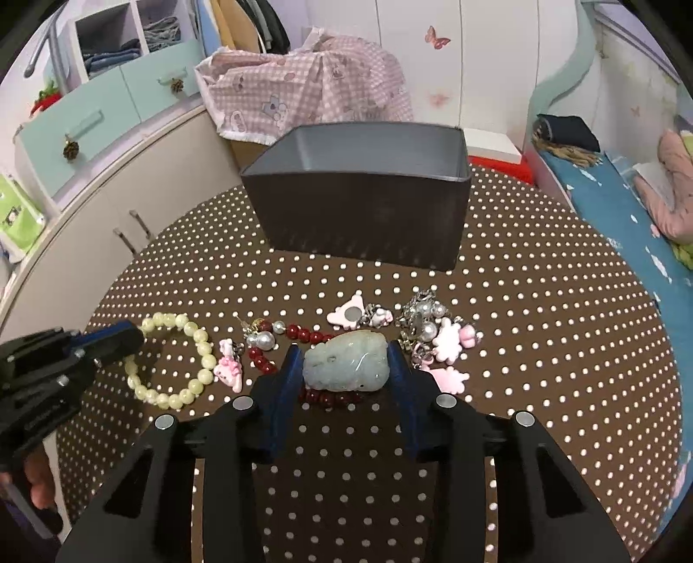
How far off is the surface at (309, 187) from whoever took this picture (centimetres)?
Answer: 14.8
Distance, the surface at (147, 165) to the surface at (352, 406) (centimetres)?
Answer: 80.7
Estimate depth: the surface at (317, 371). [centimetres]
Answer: 11.6
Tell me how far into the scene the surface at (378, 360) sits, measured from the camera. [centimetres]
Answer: 11.4
